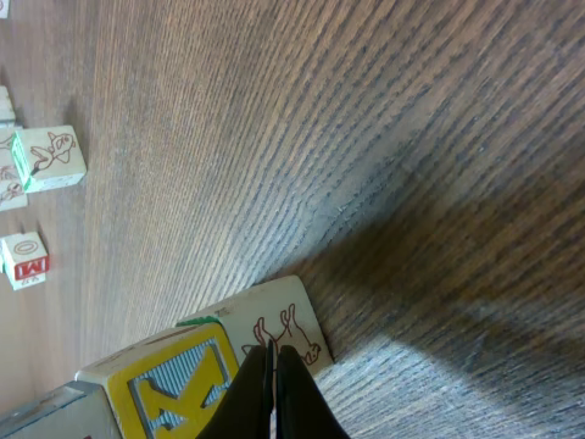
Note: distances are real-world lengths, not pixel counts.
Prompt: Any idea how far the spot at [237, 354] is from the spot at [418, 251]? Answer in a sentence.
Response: The spot at [237, 354] and the spot at [418, 251] are 49 millimetres apart.

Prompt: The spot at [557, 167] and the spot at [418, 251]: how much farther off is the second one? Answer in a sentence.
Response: The additional distance from the camera to the spot at [418, 251], beyond the spot at [557, 167], is 22 millimetres.

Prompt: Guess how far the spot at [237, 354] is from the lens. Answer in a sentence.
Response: The camera sees the spot at [237, 354] at a depth of 96 millimetres.

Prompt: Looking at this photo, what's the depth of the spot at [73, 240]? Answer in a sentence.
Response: The depth of the spot at [73, 240] is 290 millimetres.

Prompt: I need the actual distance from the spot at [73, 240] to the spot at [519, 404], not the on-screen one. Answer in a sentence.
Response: Between the spot at [73, 240] and the spot at [519, 404], the distance is 297 millimetres.

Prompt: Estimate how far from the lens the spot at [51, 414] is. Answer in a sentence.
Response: From the lens, the spot at [51, 414] is about 71 millimetres away.

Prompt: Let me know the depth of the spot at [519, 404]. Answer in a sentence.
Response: The spot at [519, 404] sits 82 millimetres from the camera.

